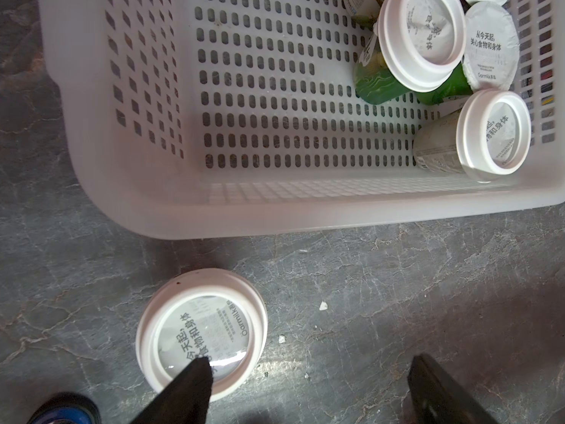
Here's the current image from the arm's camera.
Moving forward 10 cm along where it's aimed, does the hand stay short of the basket located at (304,217)?
(A) Yes (B) No
B
aim check on the basket located at (304,217), tolerance 2 cm
(A) No (B) Yes
A
